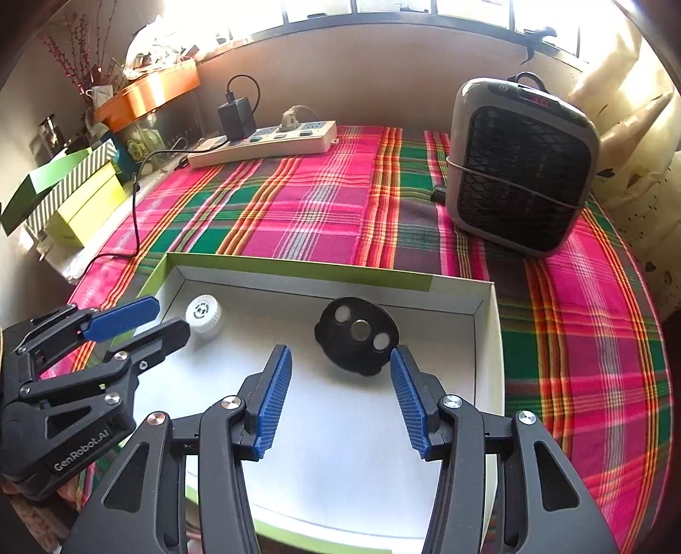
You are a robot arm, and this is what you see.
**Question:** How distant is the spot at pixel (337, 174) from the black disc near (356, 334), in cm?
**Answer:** 21.2 cm

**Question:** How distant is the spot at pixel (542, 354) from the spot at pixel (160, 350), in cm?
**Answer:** 23.1 cm

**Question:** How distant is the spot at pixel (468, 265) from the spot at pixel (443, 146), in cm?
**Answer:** 23.6 cm

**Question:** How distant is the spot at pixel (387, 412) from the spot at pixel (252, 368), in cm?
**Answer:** 8.6 cm

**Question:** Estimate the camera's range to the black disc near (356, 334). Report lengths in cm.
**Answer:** 13.8 cm

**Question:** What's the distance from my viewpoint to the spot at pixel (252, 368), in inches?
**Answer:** 6.0 in

